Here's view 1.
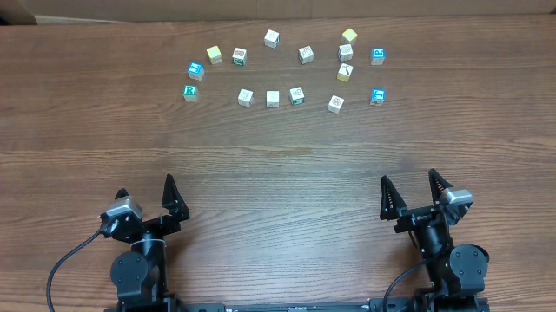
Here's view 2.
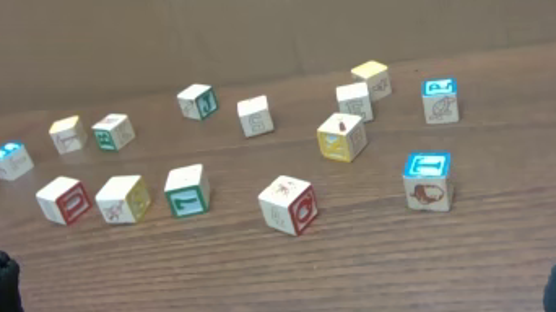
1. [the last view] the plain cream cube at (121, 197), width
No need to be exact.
0.04 m.
